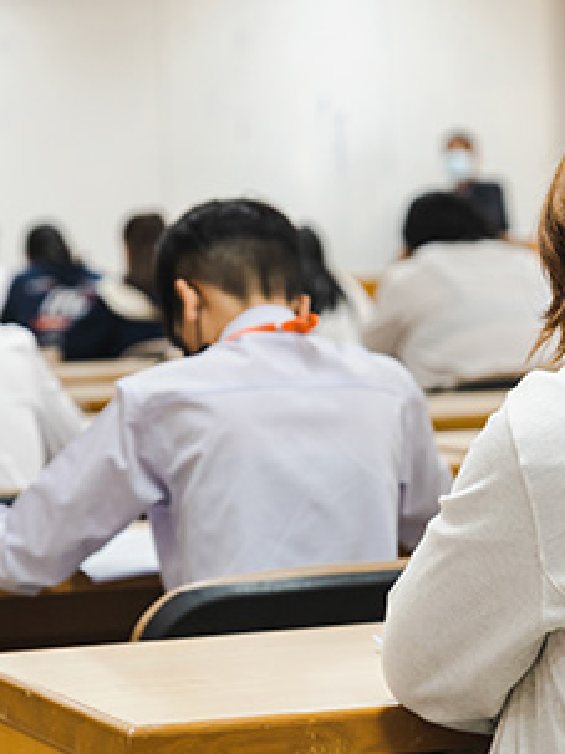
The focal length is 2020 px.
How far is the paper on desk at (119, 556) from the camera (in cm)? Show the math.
Edge pixels: (79, 567), (156, 550)
Actual span ~ 10.1 cm
Span in pixels = sqrt((156 - 79)**2 + (567 - 550)**2) = 79 px
Depth = focal length * actual span / span in pixels = 2020 * 10.1 / 79 = 258.3 cm
